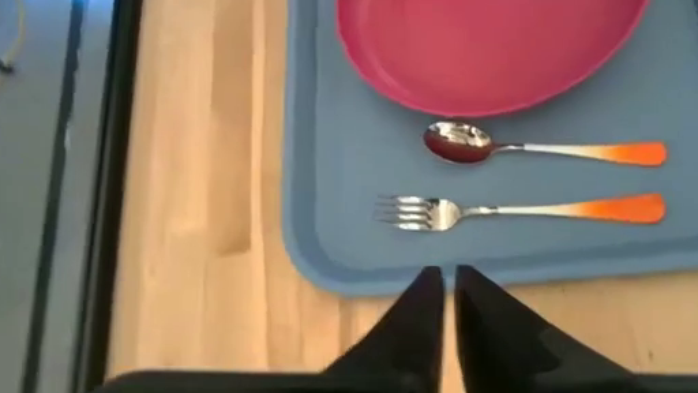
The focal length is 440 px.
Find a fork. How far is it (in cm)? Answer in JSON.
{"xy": [413, 213], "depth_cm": 35.4}
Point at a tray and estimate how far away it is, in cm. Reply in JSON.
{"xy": [682, 92], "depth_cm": 32.5}
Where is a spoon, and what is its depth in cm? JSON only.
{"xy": [458, 141], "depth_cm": 33.7}
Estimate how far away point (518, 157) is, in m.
0.34
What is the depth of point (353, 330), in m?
0.34
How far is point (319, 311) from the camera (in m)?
0.35
